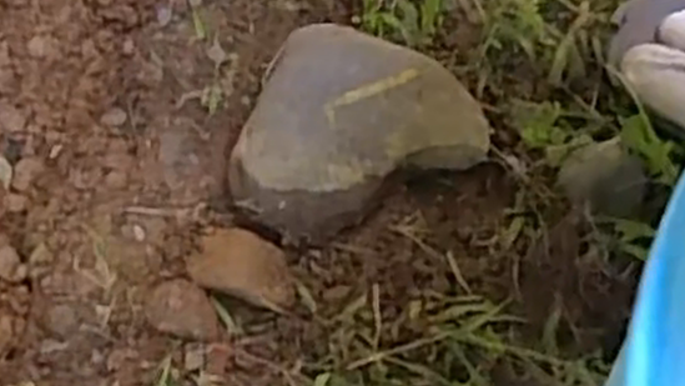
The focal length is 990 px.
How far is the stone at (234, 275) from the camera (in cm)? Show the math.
Opposite edges: (190, 256), (295, 291)
Actual size: about 5.6 cm
Apparent size = sqrt((295 - 190)^2 + (291 - 256)^2) = 111 px
Distance = focal length * actual size / apparent size = 990 * 5.6 / 111 = 49.9 cm
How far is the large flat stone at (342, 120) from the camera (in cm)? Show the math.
Opposite edges: (233, 144), (490, 143)
Actual size: about 14.1 cm
Apparent size = sqrt((490 - 233)^2 + (144 - 143)^2) = 257 px
Distance = focal length * actual size / apparent size = 990 * 14.1 / 257 = 54.3 cm
